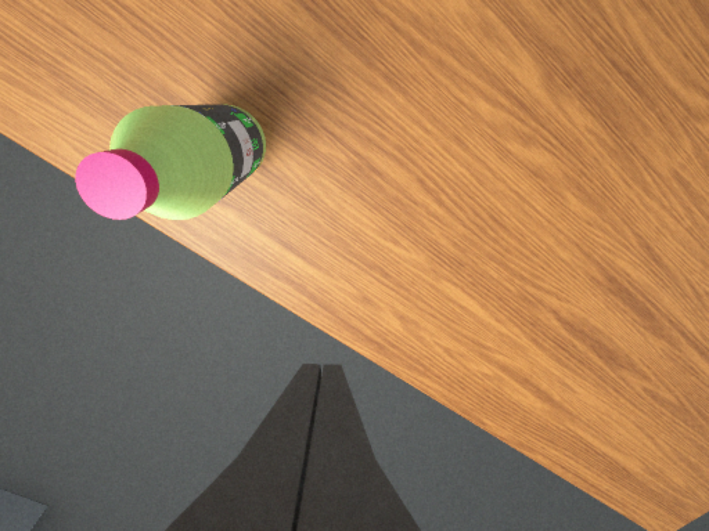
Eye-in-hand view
I want to know how far the surface at <159, 154> is from the camera. [m] Number only. Answer: 0.186
Range to the surface at <96, 69>? [m] Number only. Answer: 0.317
Compared with the bottle located at <172, 161>, is the surface at <499, 477> farther from the camera? Write 1 for yes and 0 for no. Answer: 1
Say the depth of the surface at <463, 156>. [m] Number only. Answer: 0.358
How distant is the surface at <526, 203> from the bottle located at <172, 161>? [m] Number only. Answer: 0.329
